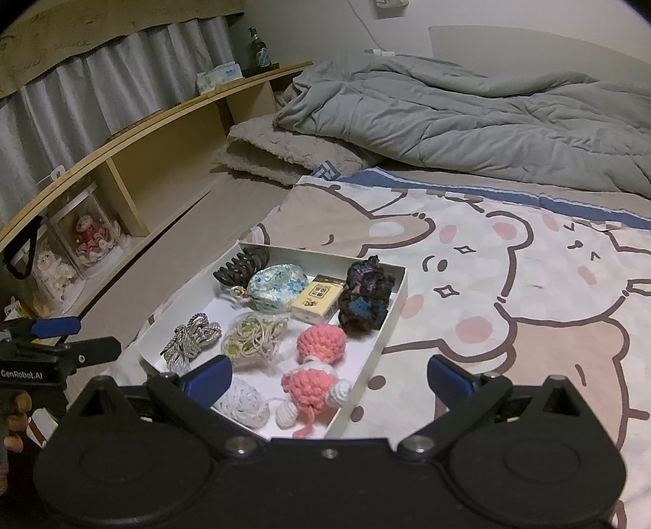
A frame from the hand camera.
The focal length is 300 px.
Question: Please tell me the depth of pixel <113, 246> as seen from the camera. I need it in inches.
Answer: Pixel <113, 246> sits about 27.0 inches away.

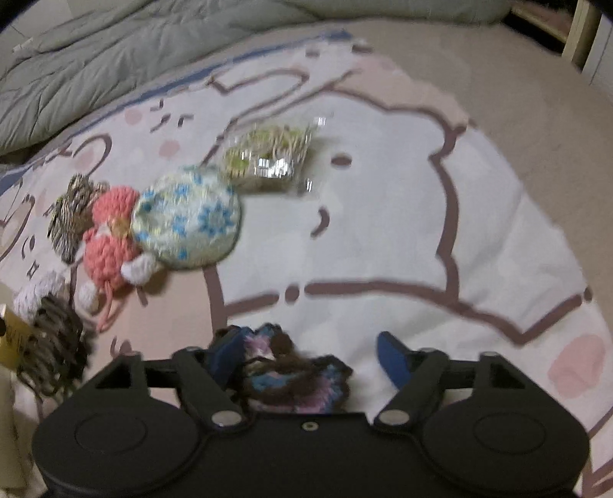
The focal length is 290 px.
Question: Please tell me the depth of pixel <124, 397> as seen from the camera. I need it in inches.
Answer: Pixel <124, 397> sits about 2.1 inches away.

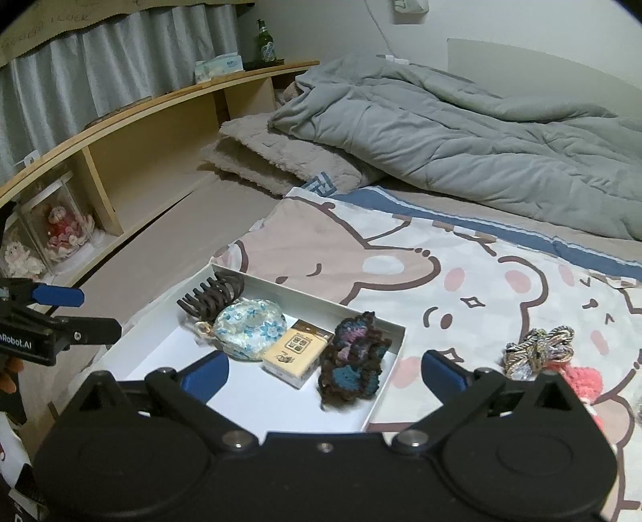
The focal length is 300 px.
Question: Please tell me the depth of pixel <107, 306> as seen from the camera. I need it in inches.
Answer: Pixel <107, 306> sits about 18.4 inches away.

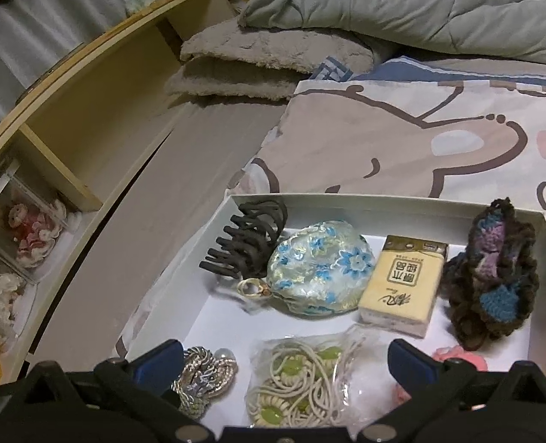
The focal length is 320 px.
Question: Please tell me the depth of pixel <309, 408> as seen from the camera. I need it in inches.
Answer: Pixel <309, 408> sits about 7.0 inches away.

